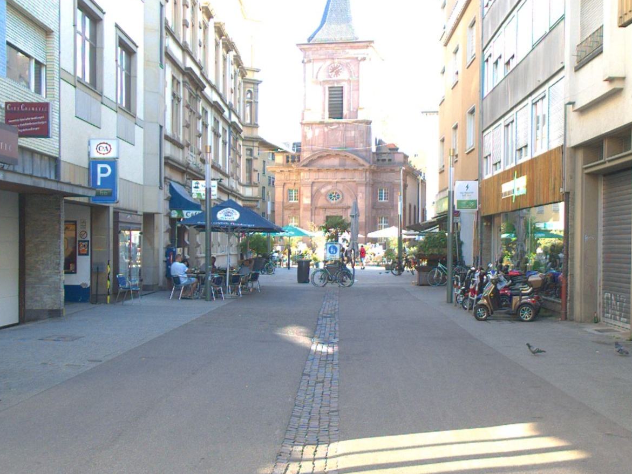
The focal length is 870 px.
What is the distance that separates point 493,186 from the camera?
2893cm

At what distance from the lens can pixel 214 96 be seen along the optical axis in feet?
144

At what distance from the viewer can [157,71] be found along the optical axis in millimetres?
28443

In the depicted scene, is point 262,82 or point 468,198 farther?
point 262,82

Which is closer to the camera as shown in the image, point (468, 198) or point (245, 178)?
point (468, 198)

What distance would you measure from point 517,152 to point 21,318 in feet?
46.8

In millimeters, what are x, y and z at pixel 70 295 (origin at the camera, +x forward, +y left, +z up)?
(23866, 6679, -1509)

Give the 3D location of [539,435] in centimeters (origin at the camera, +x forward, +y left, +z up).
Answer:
(751, -195, -165)

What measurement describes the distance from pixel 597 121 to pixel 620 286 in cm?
323

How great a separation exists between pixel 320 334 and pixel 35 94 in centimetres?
751

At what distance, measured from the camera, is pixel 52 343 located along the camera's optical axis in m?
14.1

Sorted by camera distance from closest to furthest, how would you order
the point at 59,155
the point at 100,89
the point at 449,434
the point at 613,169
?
1. the point at 449,434
2. the point at 613,169
3. the point at 59,155
4. the point at 100,89

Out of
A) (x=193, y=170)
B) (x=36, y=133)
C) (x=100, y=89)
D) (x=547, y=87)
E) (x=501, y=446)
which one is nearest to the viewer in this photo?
(x=501, y=446)

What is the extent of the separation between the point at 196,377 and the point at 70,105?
1132 cm

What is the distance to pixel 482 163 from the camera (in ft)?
102

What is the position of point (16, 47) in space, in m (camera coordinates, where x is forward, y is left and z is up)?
(17.17, 5.82, 3.49)

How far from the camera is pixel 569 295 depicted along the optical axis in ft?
63.6

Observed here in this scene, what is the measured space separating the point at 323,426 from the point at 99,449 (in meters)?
2.14

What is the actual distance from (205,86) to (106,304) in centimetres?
1688

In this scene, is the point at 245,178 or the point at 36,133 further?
the point at 245,178

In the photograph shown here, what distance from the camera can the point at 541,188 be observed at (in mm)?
21769

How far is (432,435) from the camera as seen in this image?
295 inches

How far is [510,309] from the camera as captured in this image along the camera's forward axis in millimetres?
19720
